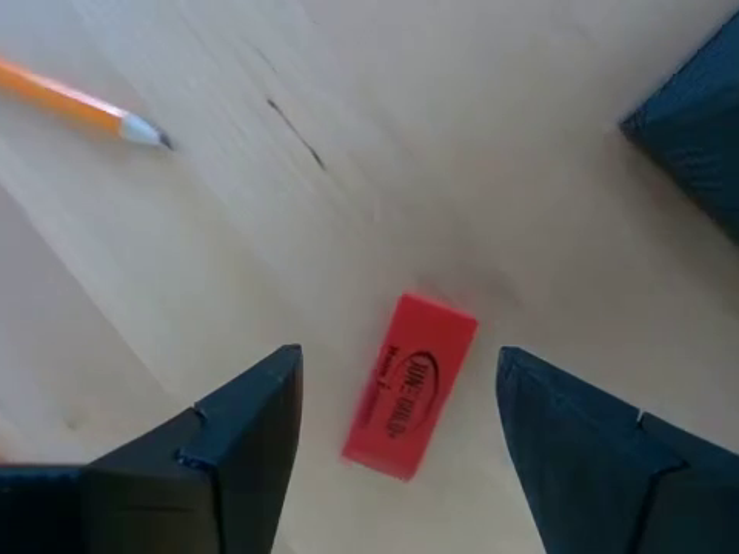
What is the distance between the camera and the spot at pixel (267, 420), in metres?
0.074 m
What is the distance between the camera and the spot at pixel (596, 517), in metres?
0.071 m
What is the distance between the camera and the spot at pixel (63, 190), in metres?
0.135 m
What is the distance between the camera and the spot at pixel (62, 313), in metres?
0.141 m
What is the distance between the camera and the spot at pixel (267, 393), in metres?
0.078 m
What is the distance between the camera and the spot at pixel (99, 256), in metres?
0.137 m
